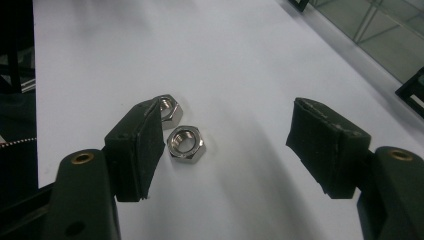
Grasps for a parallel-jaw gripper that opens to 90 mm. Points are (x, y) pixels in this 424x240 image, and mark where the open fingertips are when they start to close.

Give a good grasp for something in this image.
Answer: [[158, 168], [217, 127]]

